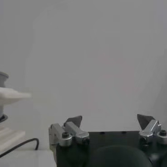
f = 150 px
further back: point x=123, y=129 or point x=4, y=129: point x=123, y=129
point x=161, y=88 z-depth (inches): 20.2
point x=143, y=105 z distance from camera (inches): 20.1
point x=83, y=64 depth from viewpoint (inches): 20.6
